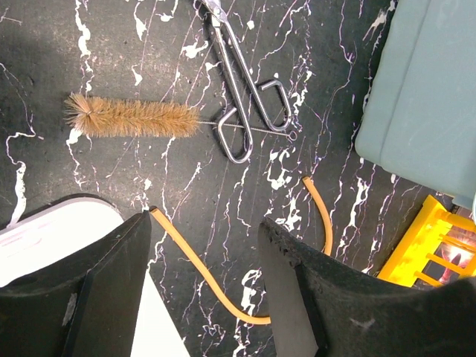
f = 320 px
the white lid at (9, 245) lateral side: left
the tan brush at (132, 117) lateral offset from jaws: 2 inches to the left
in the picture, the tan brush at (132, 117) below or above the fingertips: above
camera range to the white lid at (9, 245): 9 inches
